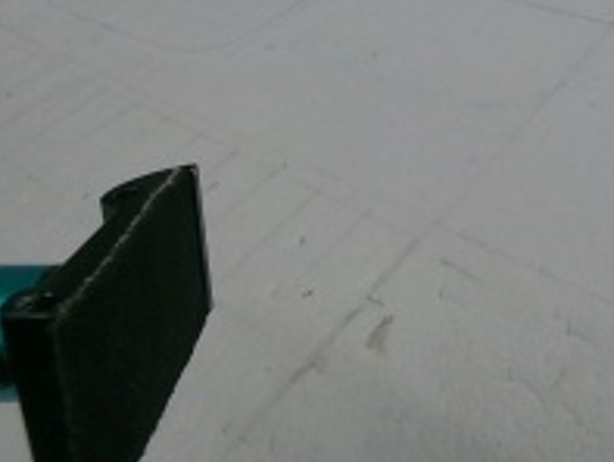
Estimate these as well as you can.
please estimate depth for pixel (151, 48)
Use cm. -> 30.2cm
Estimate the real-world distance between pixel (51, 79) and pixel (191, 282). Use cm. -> 23.1cm
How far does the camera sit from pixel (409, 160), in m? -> 0.217m
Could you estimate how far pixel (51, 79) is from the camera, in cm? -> 29.9cm
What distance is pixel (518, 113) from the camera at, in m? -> 0.222m
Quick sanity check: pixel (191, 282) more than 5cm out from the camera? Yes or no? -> Yes
